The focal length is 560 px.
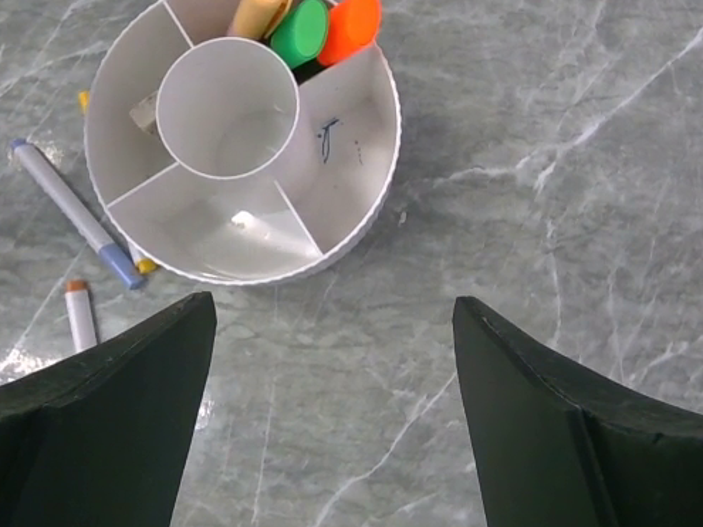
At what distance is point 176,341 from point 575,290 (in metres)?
0.284

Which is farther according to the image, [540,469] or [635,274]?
[635,274]

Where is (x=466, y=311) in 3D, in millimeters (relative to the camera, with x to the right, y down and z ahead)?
(28, 12, 135)

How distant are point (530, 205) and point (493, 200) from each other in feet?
0.076

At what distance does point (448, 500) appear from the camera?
0.338 meters

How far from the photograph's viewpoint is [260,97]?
0.977ft

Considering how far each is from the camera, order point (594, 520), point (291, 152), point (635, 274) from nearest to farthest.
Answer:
point (594, 520) → point (291, 152) → point (635, 274)

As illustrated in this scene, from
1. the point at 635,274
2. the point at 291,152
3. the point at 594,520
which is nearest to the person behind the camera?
the point at 594,520

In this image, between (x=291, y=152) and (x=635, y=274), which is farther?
(x=635, y=274)

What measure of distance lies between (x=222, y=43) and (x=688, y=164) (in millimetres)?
290

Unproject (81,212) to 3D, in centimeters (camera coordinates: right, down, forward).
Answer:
(-16.9, -3.2, 34.7)

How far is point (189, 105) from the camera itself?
0.857ft

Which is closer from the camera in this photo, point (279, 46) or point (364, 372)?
point (279, 46)

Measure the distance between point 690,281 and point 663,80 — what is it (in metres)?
0.129

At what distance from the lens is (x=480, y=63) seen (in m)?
0.353

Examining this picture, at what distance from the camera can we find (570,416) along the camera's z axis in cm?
7.2

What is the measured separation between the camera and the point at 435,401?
342 millimetres

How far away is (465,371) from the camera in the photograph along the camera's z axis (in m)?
0.135

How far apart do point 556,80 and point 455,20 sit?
0.247 feet

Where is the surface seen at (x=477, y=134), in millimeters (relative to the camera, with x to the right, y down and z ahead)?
(80, -82, 350)

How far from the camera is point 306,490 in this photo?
341 mm

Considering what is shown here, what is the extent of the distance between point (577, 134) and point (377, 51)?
15.9cm

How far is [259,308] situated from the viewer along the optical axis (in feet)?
1.141
